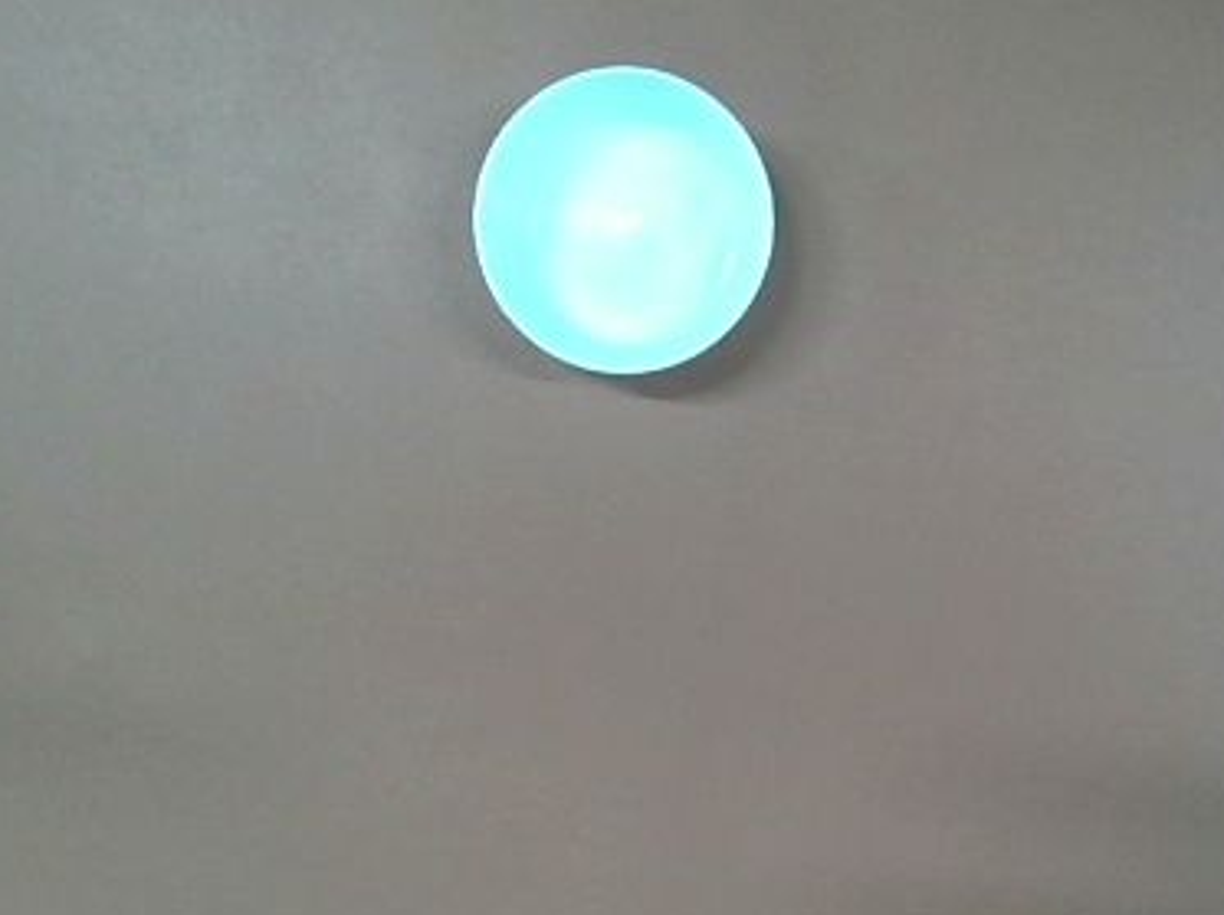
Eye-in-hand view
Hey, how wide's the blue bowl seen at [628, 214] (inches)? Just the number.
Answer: 4.7
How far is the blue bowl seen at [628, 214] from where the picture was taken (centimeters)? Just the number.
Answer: 53.2
